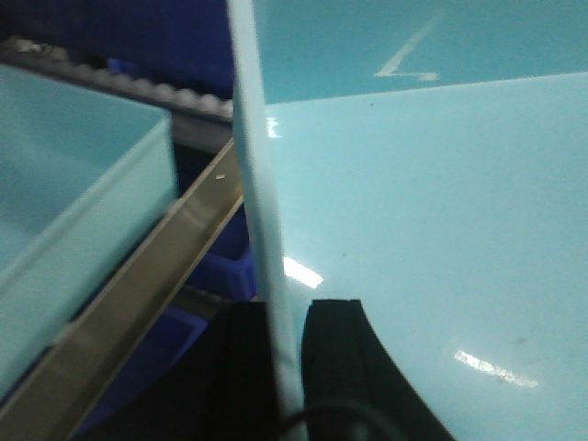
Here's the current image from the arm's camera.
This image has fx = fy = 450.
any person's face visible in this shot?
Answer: No, there's no face in view.
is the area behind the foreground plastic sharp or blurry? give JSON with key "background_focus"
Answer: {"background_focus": "blurry"}
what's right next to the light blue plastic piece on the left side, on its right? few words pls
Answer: a long metallic strip
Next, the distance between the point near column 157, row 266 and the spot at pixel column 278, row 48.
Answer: 281 millimeters
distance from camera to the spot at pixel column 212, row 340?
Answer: 92 millimeters
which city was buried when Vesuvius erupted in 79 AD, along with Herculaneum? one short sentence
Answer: Pompeii was buried by the eruption.
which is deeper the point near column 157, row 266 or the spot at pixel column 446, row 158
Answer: the point near column 157, row 266
